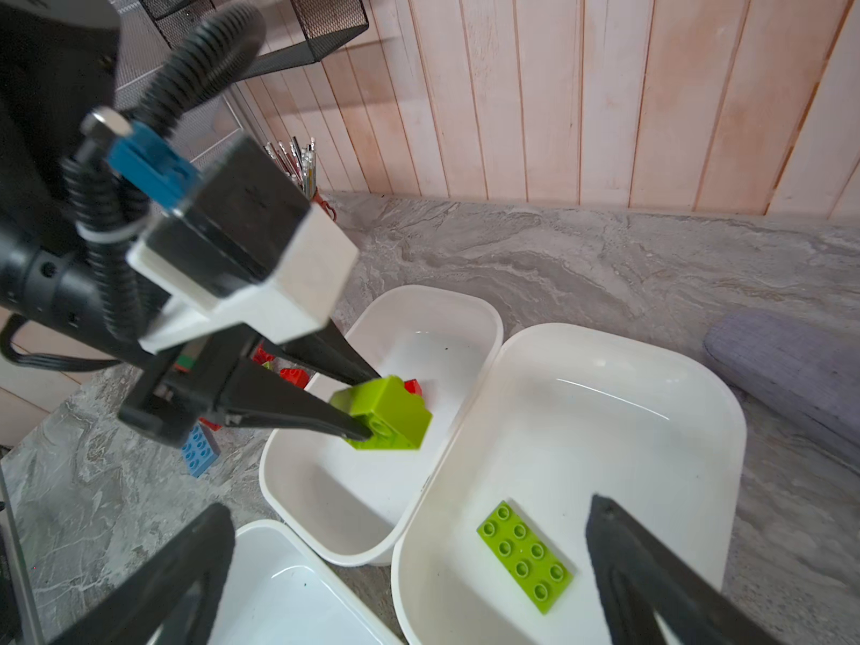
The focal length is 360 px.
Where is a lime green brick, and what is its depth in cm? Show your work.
Position in the image: (542, 576)
Endpoints: (508, 571), (541, 540)
Apparent size = sqrt((541 - 508)**2 + (571 - 540)**2) = 45 px
Actual size ~ 3.2 cm
Depth = focal length * actual size / apparent size = 360 * 3.2 / 45 = 25.6 cm
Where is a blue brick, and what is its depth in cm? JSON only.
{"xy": [201, 451], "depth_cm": 43.3}
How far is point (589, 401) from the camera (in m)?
0.324
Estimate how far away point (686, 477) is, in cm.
26.7
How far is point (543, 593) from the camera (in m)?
0.248
